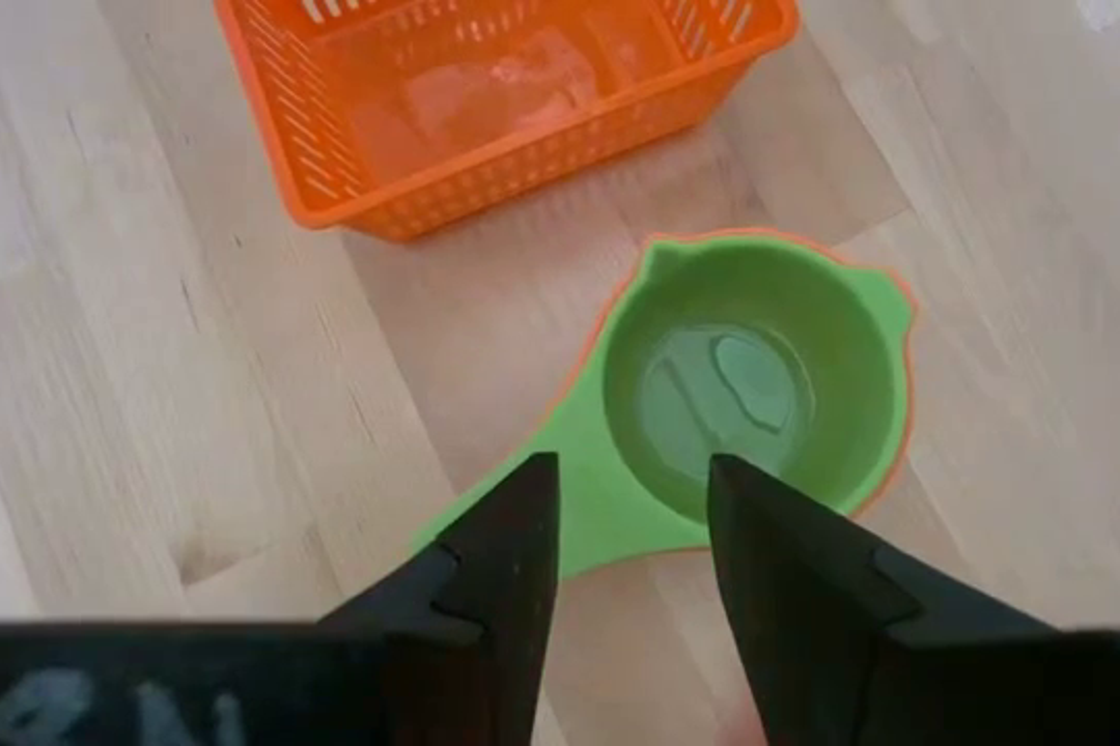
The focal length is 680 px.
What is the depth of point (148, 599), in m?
0.220
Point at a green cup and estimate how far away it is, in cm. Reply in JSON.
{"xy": [758, 394], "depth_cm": 21.6}
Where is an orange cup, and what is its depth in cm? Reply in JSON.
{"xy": [901, 398], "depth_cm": 16.9}
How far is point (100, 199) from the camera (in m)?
0.245
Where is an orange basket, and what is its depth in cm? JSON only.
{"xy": [517, 94], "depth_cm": 24.7}
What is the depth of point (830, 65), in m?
0.249
